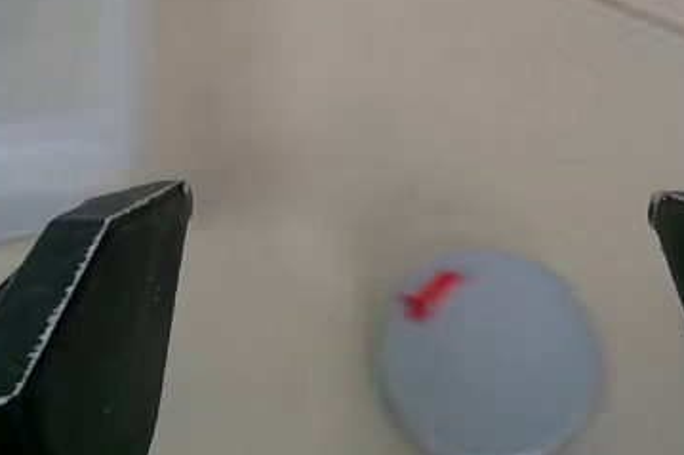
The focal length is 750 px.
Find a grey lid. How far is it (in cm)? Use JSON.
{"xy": [488, 355], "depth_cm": 15.8}
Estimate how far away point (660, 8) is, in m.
0.23
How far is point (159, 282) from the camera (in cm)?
8.7
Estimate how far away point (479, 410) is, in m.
0.15
